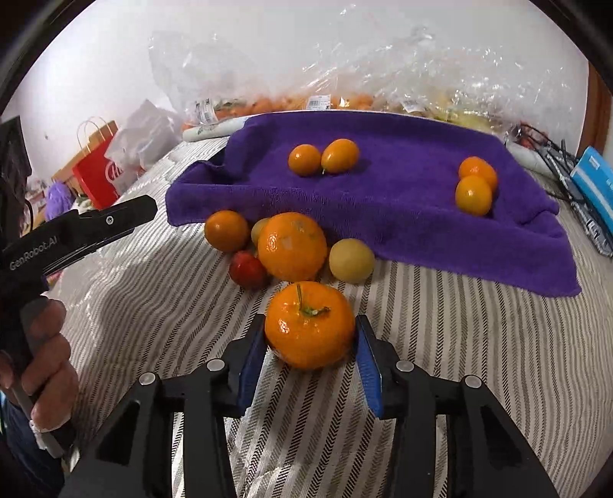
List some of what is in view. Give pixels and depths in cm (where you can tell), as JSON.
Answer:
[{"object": "stemmed mandarin", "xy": [309, 326], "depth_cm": 9.2}, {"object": "red fruit", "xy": [247, 269], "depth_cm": 13.8}, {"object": "purple towel", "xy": [383, 214], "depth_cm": 13.6}, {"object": "striped bedcover", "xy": [478, 344], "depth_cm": 10.5}, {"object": "red paper bag", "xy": [95, 172]}, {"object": "yellow fruit", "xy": [352, 261], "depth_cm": 13.1}]

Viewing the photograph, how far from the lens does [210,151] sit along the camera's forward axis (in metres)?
0.338

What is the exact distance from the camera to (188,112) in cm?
35.8

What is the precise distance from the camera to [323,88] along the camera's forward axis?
0.346 meters

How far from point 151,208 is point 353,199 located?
13.4 cm

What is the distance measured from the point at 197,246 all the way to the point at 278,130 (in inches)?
8.10

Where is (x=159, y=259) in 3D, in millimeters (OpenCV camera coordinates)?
(-140, -1, 184)

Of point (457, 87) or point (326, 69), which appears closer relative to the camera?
point (457, 87)

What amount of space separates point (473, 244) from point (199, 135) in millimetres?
476

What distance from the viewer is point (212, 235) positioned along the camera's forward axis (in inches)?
6.31

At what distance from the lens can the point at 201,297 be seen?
5.99 inches

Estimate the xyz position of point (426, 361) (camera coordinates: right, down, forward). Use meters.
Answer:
(0.061, 0.053, 0.106)

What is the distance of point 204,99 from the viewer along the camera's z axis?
0.338 metres

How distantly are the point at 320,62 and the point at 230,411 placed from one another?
47.9 centimetres

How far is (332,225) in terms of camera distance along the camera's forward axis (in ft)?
0.501

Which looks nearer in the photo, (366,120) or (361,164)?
(361,164)

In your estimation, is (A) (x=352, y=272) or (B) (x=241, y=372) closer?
(B) (x=241, y=372)

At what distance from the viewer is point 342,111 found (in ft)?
0.889
